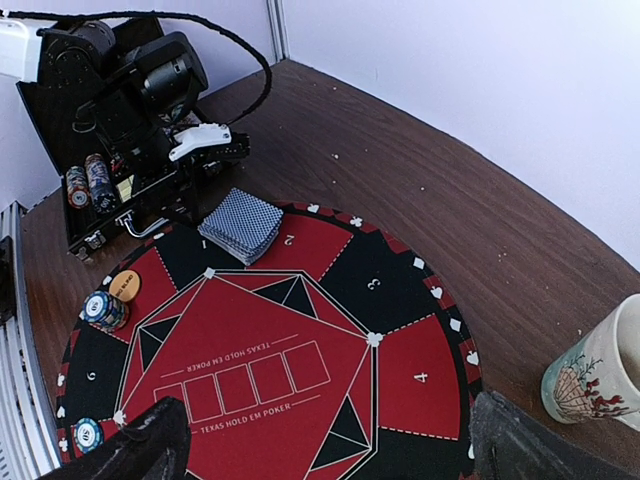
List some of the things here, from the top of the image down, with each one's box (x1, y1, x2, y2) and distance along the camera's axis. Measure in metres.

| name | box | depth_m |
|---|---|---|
| poker chip stack | [85, 154, 117, 214] | 0.447 |
| poker chip stack | [65, 166, 90, 209] | 0.459 |
| poker chip stack | [198, 188, 283, 266] | 0.393 |
| round red poker mat | [57, 204, 482, 480] | 0.325 |
| poker chip stack | [80, 291, 130, 332] | 0.325 |
| poker chip stack | [74, 418, 104, 454] | 0.266 |

